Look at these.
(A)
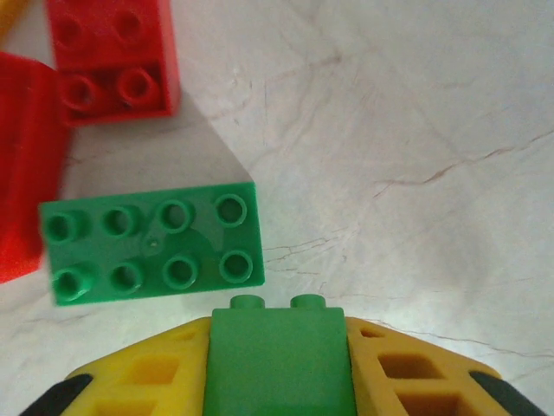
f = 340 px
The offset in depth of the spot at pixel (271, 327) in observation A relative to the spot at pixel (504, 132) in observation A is -1.6 inches.
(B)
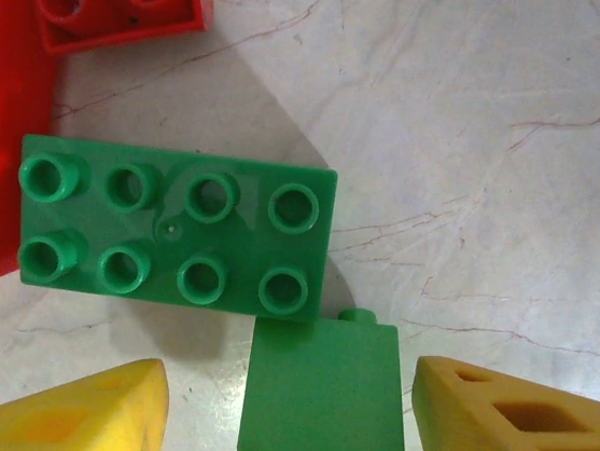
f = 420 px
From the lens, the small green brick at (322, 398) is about 3.3 inches away.
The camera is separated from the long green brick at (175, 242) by 3.2 inches.
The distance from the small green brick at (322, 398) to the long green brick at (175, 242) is 1.7 inches.
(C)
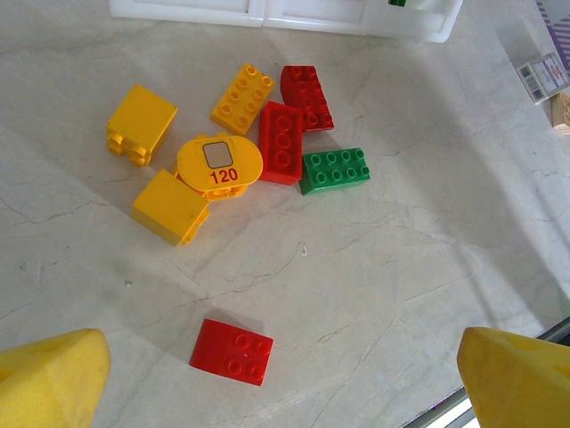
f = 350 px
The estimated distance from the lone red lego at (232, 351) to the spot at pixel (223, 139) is 5.8 inches.
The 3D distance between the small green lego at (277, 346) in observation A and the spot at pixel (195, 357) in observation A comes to 0.7 inches.
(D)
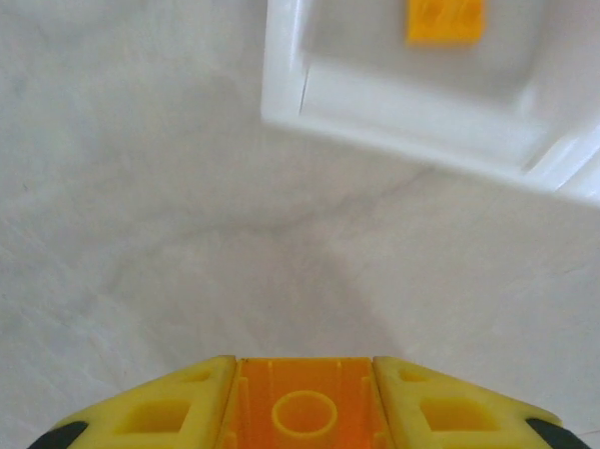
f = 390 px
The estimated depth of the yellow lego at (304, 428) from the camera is 3.3 inches.
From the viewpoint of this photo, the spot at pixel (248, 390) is 3.0 inches away.
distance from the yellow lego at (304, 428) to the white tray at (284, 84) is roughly 4.4 inches
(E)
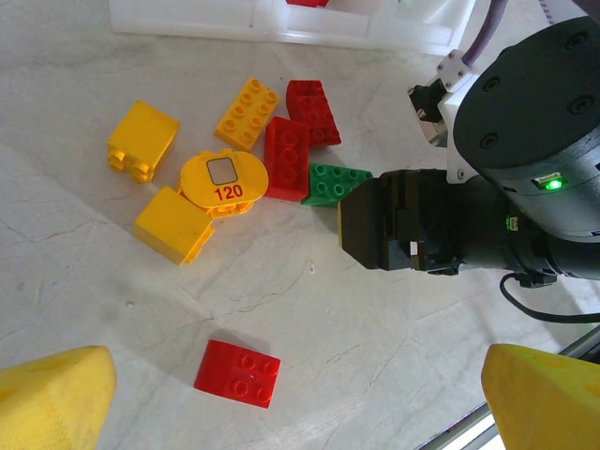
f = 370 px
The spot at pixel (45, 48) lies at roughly 10.1 inches from the camera.
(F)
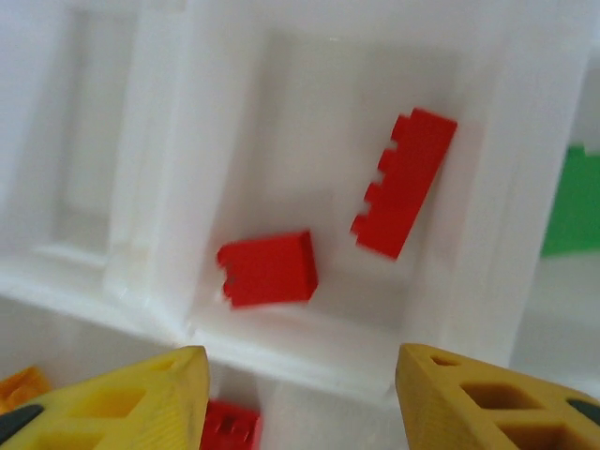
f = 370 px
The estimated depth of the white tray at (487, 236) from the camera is 4.3 inches.
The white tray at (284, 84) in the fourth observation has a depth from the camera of 5.6 inches.
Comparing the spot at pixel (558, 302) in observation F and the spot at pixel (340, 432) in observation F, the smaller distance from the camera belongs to the spot at pixel (558, 302) in observation F.
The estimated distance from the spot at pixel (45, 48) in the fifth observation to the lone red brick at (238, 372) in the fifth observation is 10.3 inches.
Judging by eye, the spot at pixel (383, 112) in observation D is 5.6 inches from the camera.
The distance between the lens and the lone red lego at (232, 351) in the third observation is 9.2 inches.
